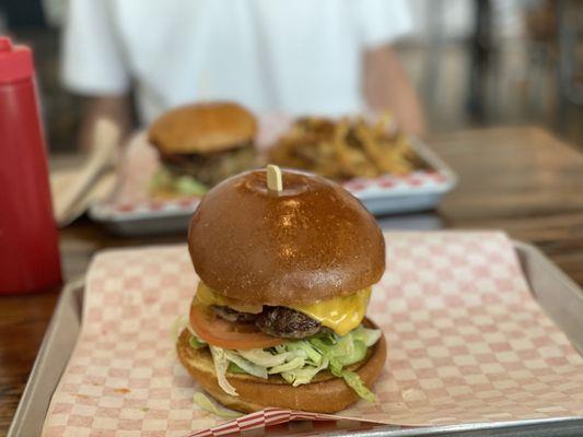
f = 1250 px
depth to the french fries	1070 mm
the shredded lettuce at x=300, y=358 z-depth	732 mm
nearer of the melted cheese slice at x=318, y=310 and the metal serving tray at x=364, y=190	The melted cheese slice
point x=172, y=161 depth	1080 mm
closer to camera (the bottom bun at x=277, y=387 vs point x=159, y=313)	The bottom bun at x=277, y=387
